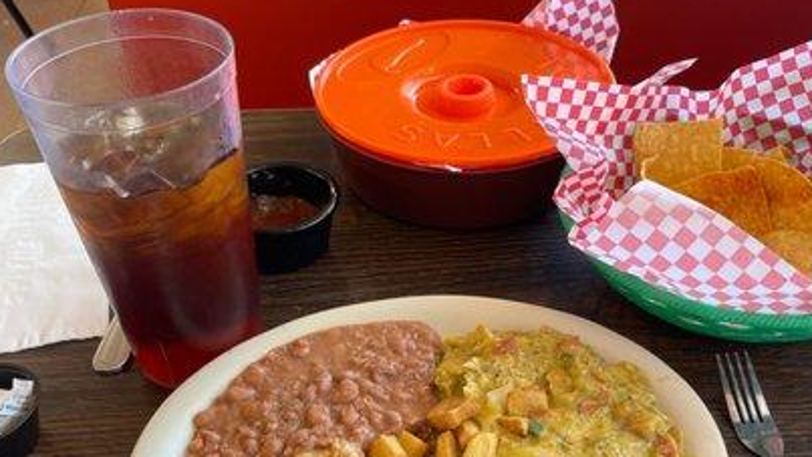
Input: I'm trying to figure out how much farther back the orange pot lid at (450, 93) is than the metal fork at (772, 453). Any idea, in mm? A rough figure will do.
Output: About 127 mm.
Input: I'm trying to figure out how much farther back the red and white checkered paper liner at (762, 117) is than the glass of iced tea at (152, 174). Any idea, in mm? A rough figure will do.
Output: About 152 mm.
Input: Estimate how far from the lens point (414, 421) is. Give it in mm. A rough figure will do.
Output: About 692 mm.
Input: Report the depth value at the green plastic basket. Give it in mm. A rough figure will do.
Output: About 714 mm.
